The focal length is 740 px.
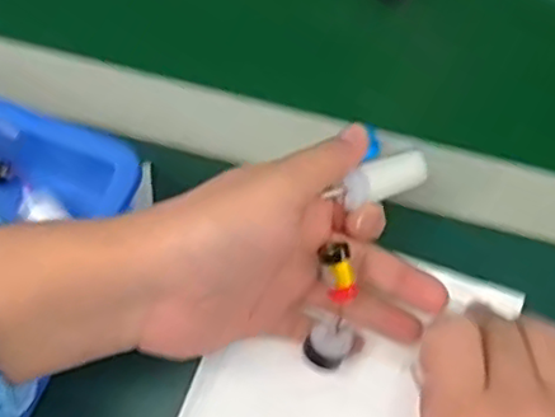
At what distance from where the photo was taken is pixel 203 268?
0.30 metres

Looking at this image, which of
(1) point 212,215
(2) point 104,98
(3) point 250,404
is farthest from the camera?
(2) point 104,98

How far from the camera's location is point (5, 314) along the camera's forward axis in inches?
11.39

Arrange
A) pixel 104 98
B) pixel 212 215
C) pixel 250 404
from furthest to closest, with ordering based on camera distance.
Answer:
1. pixel 104 98
2. pixel 250 404
3. pixel 212 215

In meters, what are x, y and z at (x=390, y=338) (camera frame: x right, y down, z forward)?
(0.056, 0.064, 0.369)

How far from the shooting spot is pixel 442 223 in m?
0.42

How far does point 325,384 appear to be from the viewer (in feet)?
1.22

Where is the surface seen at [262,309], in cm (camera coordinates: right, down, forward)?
(-0.7, 4.8, 36.3)

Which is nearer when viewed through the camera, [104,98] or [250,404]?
[250,404]

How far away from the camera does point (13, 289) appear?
28.7 centimetres

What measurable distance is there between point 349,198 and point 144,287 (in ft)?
0.34

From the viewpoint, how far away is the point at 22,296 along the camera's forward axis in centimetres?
28.6

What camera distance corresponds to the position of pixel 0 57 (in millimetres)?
507

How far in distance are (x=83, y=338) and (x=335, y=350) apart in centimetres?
12.1

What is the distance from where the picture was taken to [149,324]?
1.020 feet

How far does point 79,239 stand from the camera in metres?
0.29

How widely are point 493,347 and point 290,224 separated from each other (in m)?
0.11

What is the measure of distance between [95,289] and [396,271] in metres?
0.15

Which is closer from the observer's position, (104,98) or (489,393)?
(489,393)

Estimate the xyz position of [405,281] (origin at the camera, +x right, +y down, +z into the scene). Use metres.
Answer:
(0.063, 0.036, 0.362)

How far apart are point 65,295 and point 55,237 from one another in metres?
0.03

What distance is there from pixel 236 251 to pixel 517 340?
0.449ft
